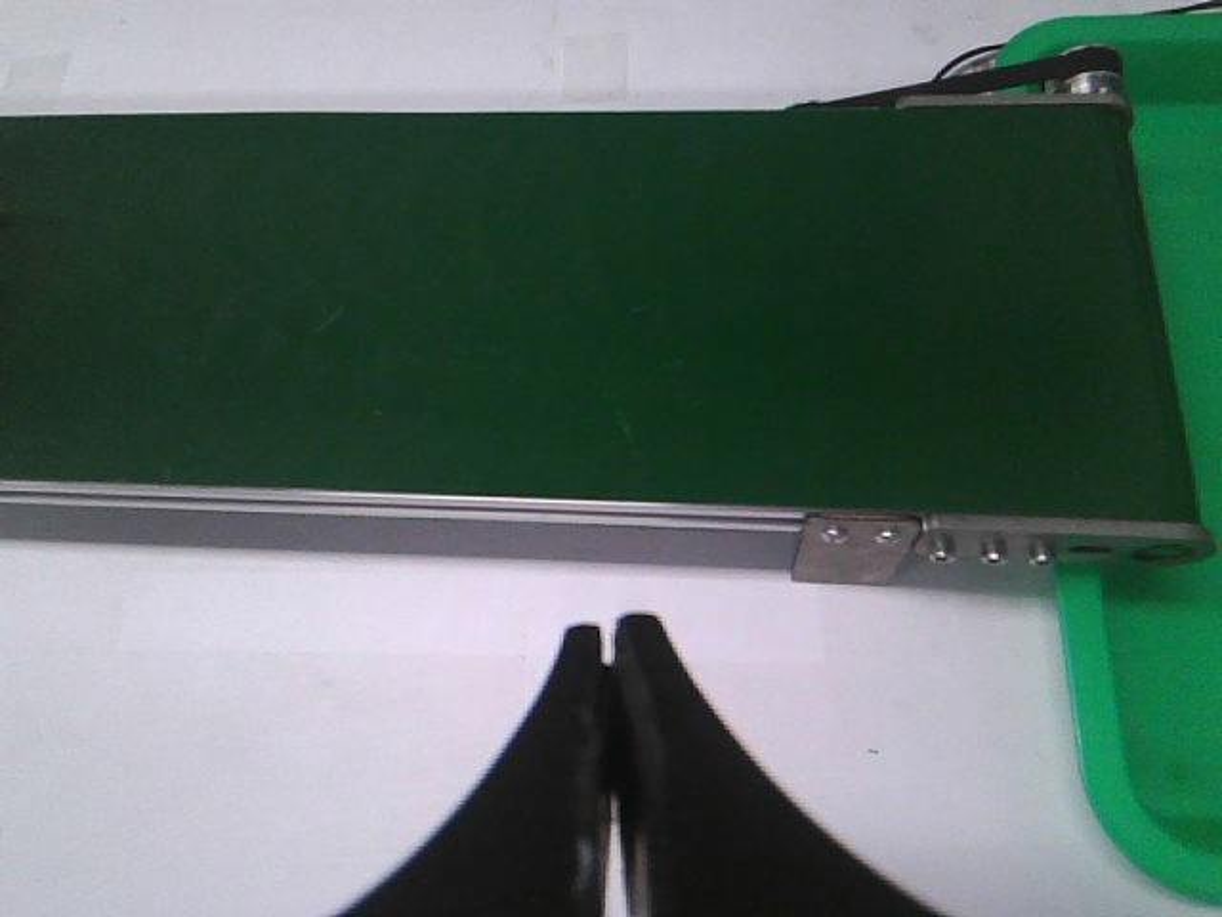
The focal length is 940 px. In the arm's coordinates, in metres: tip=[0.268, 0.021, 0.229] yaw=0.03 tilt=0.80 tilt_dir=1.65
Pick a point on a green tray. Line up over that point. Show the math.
Green tray: pixel (1142, 629)
Where the gripper would land: (660, 796)
Error right in the image ≈ 0.165 m
Error up in the image ≈ 0.055 m
Image right, in the arm's axes = (cos(yaw), sin(yaw)) = (cos(0.03), sin(0.03)) = (1.000, 0.030)
Image up, in the arm's axes = (-sin(yaw), cos(yaw)) = (-0.030, 1.000)
Move = error right × image right + error up × image up = 0.165 × (1.000, 0.030) + 0.055 × (-0.030, 1.000) = (0.163, 0.060) m
Goal = tip + move = (0.268, 0.021) + (0.163, 0.060) = (0.431, 0.081) m
Length of the move = √(0.163² + 0.060²) = 0.174 m
Lined up already (within 0.02 m)? 0.174 ≥ 0.02, so no
